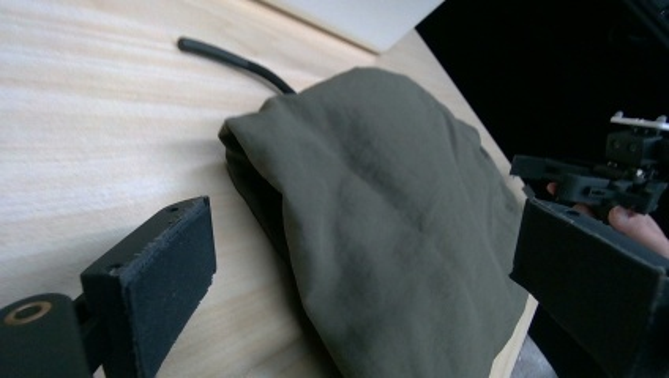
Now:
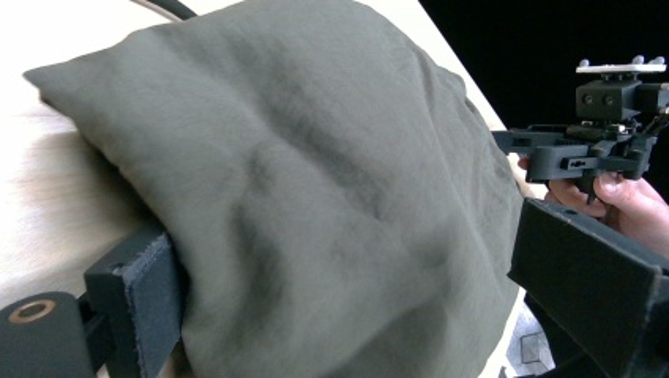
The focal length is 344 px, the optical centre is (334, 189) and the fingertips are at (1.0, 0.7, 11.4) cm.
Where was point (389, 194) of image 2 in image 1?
[428, 216]
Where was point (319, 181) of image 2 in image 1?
[382, 205]
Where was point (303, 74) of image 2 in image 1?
[372, 133]
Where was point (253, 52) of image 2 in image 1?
[340, 117]
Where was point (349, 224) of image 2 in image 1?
[403, 234]
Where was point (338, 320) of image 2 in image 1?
[402, 294]
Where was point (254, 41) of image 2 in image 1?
[341, 110]
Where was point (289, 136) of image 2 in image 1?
[362, 174]
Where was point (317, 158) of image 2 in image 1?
[381, 190]
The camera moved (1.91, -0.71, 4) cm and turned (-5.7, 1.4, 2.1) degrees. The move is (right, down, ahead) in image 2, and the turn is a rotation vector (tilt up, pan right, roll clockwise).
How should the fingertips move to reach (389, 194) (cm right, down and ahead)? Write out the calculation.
In image 1: (428, 216)
Lens distortion: small
With the camera's turn undone = (428, 216) rotated by (5.7, -1.4, -2.1) degrees = (419, 178)
Parallax in x = 419 − 389 = 30 px
Pixels from centre = 419 − 334 = 85 px
Depth = (focal length × move right − pixels from centre × move ahead) / parallax = (344 × 1.91 − 85 × 4) / 30 = (657.04 − 340) / 30 = 317.04 / 30 = 10.6 cm
Right of the camera = (x − centre x) × depth / focal length = (389 − 334) × 10.6 / 344 = 1.7 cm
Down from the camera = (y − centre y) × depth / focal length = (194 − 189) × 10.6 / 344 = 0.2 cm
From the fingertips = (right, down, depth) − fingertips = (1.7, 0.2, 10.6) − (1.0, 0.7, 11.4) = (0.7, -0.5, -0.8) cm
Between the fingers? yes
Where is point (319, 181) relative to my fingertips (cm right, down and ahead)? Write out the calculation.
In image 1: (382, 205)
Lens distortion: small
With the camera's turn undone = (382, 205) rotated by (5.7, -1.4, -2.1) degrees = (373, 169)
Parallax in x = 373 − 319 = 54 px
Pixels from centre = 373 − 334 = 39 px
Depth = (focal length × move right − pixels from centre × move ahead) / parallax = (344 × 1.91 − 39 × 4) / 54 = (657.04 − 156) / 54 = 501.04 / 54 = 9.3 cm
Right of the camera = (x − centre x) × depth / focal length = (319 − 334) × 9.3 / 344 = -0.4 cm
Down from the camera = (y − centre y) × depth / focal length = (181 − 189) × 9.3 / 344 = -0.2 cm
From the fingertips = (right, down, depth) − fingertips = (-0.4, -0.2, 9.3) − (1.0, 0.7, 11.4) = (-1.4, -0.9, -2.1) cm
Between the fingers? maybe
